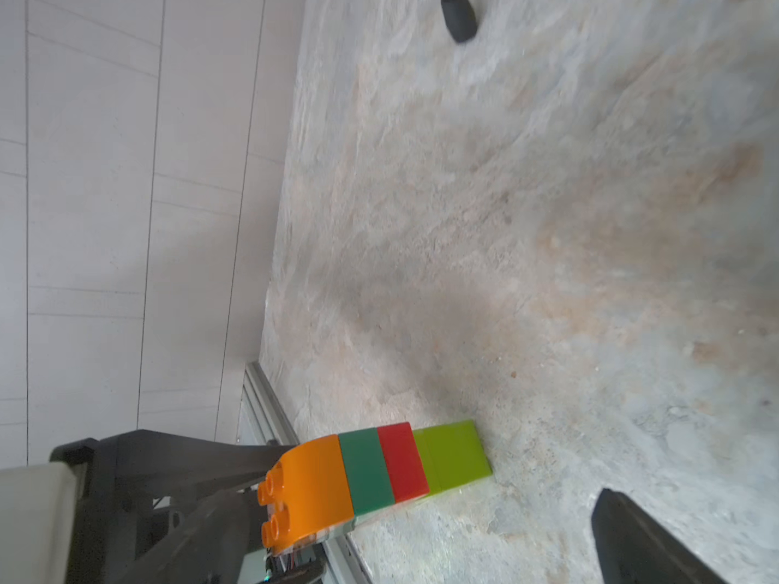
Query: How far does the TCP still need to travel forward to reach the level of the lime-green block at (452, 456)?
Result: 84 millimetres
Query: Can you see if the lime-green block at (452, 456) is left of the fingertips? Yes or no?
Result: no
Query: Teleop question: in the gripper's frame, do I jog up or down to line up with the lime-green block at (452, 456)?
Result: down
